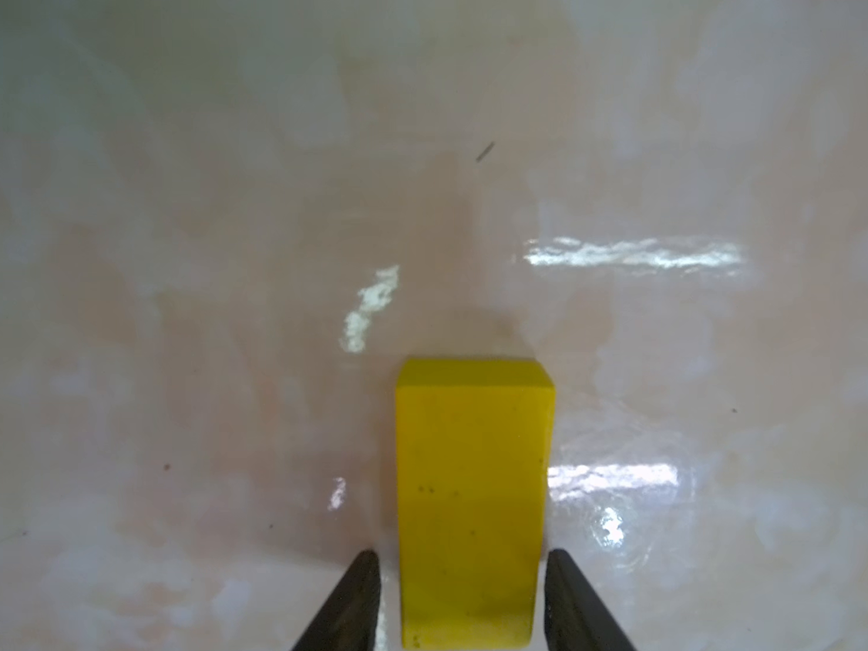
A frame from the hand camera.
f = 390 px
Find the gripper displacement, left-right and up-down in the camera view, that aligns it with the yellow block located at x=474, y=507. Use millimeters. right 1 / up 27
